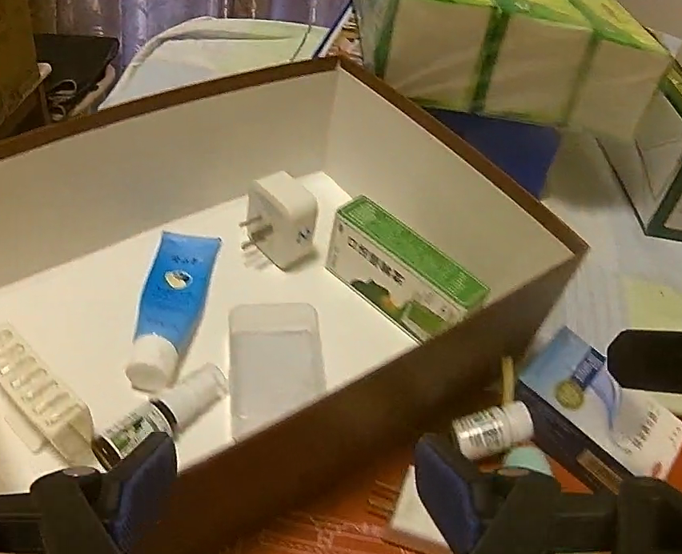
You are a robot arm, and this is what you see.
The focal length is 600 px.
the depth at the surface at (407,282)? Answer in a sentence. The photo places the surface at (407,282) at a depth of 38.8 centimetres.
For this image, determine the depth of the blue tube @ (170,303). Answer in a sentence. Looking through the camera, the blue tube @ (170,303) is about 38.4 centimetres away.
Relative to the camera, is the white plug adapter @ (281,218) nearer than the small white bottle @ (490,427)? no
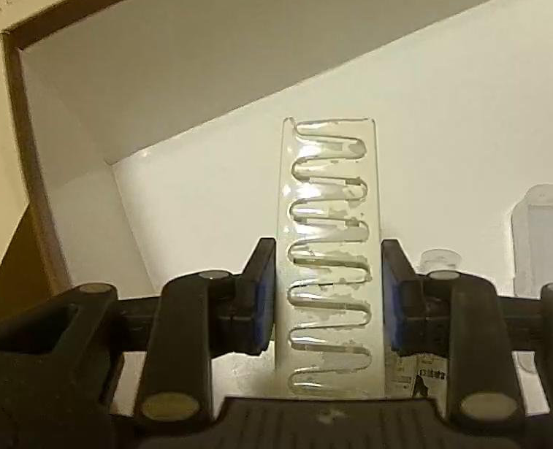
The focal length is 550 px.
the depth at the surface at (327,223)? Answer in a sentence. The photo places the surface at (327,223) at a depth of 14.1 centimetres.
For this image, determine the depth of the surface at (552,315). Answer in a sentence. Looking through the camera, the surface at (552,315) is about 8.6 centimetres away.
Relative to the camera, is the surface at (424,120) nearer than the surface at (82,315)? no
